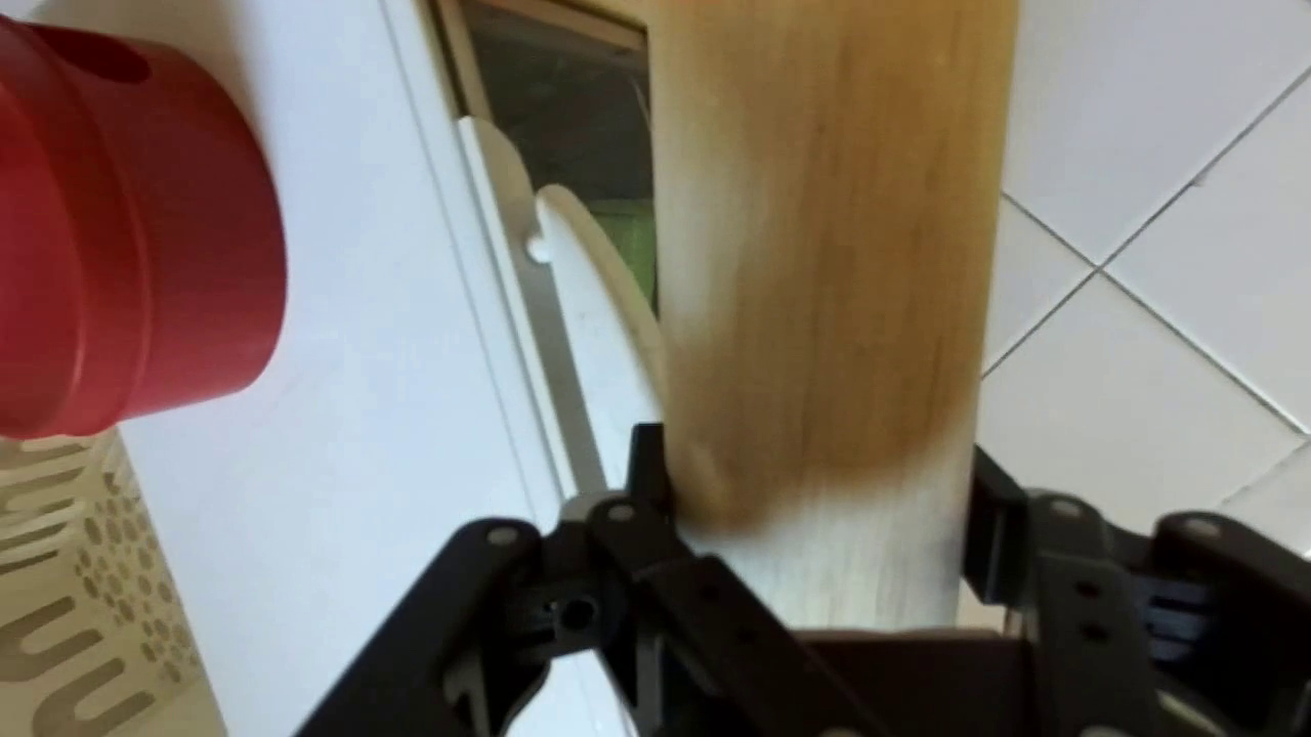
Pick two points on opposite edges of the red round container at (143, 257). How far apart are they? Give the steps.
Real size ≈ 11.4 cm
Opposite edges: (142, 42), (142, 413)
Apparent size = 413 - 42 = 371 px
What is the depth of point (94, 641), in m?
0.729
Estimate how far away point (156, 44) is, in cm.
24.1
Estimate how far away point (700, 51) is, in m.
0.108
